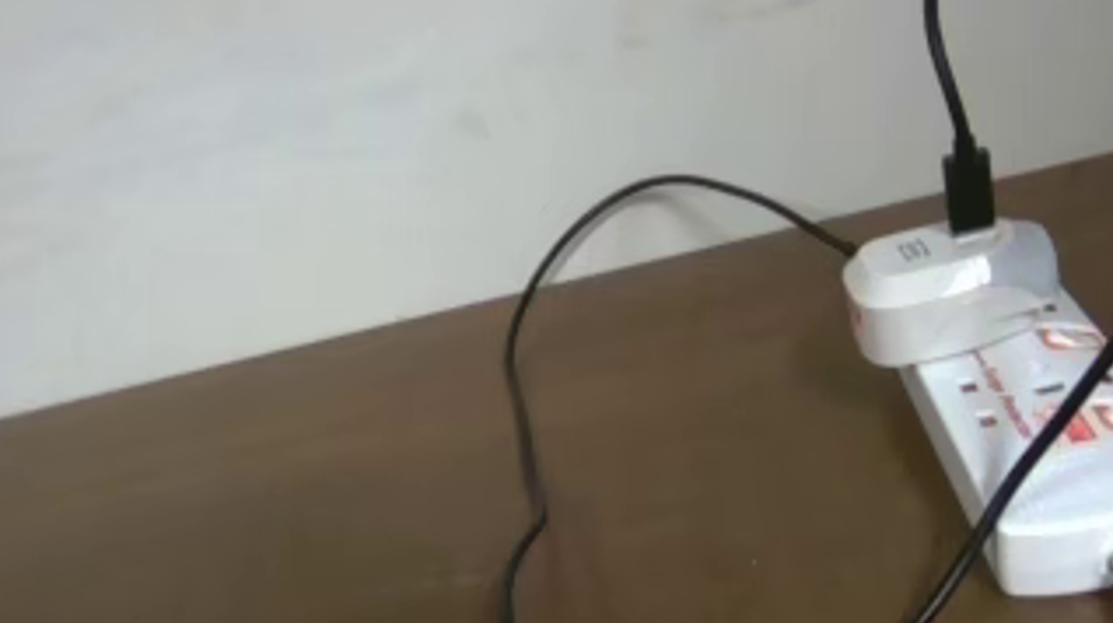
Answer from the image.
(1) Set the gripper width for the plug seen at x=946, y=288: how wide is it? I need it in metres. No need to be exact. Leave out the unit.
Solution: 0.04
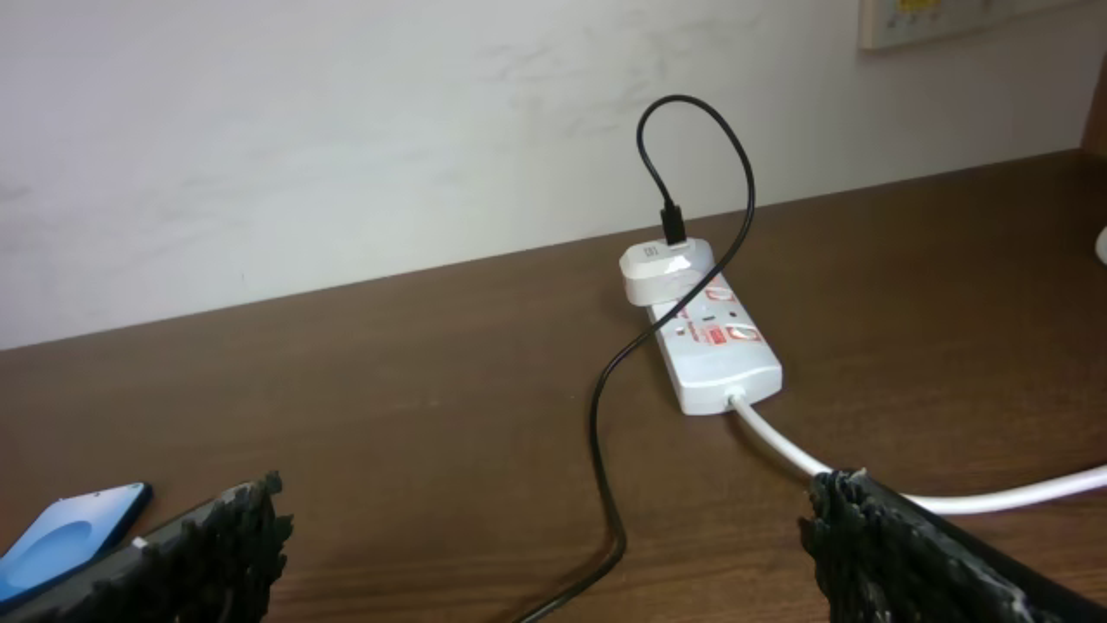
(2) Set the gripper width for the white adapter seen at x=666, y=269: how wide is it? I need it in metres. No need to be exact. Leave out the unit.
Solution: 0.05
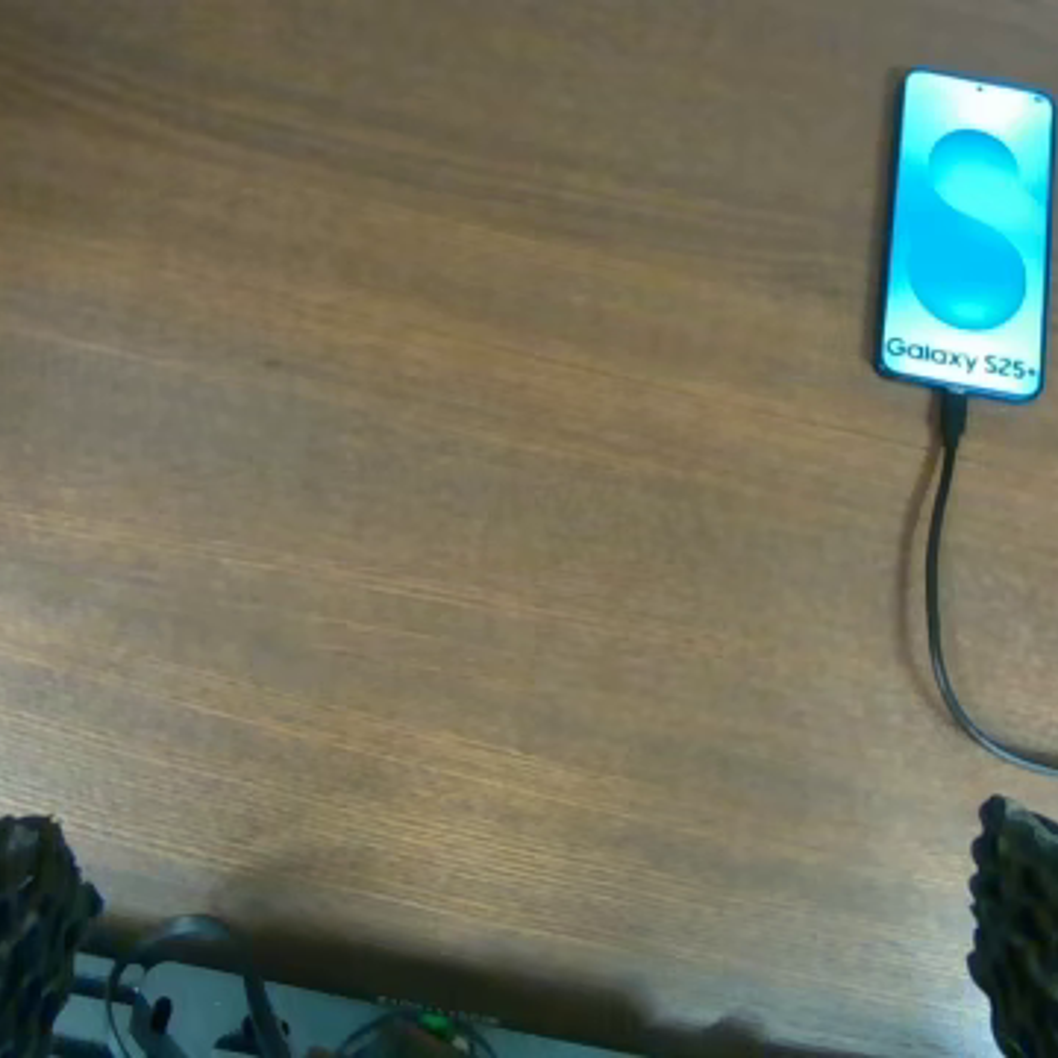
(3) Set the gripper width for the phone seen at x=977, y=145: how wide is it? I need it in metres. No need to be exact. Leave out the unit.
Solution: 0.07
